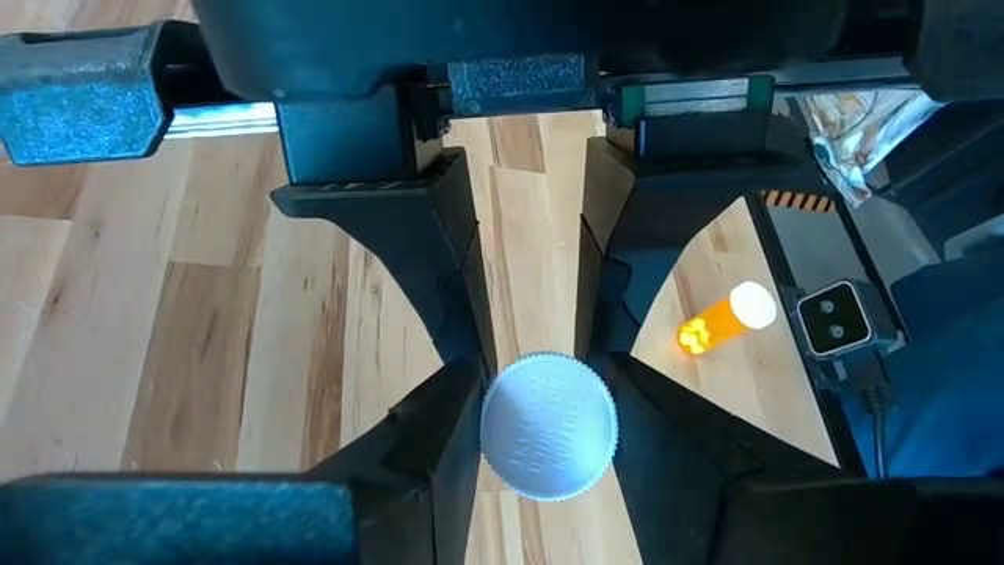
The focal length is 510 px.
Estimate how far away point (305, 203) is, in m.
0.09
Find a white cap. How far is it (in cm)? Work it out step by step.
Position in the image: (549, 415)
Endpoints: (549, 353), (549, 499)
Apparent size = 499 - 353 = 146 px
Physical size ≈ 2.6 cm
Depth = focal length × physical size / apparent size = 510 × 2.6 / 146 = 9.1 cm
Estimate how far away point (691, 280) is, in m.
0.37
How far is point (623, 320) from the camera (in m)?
0.12
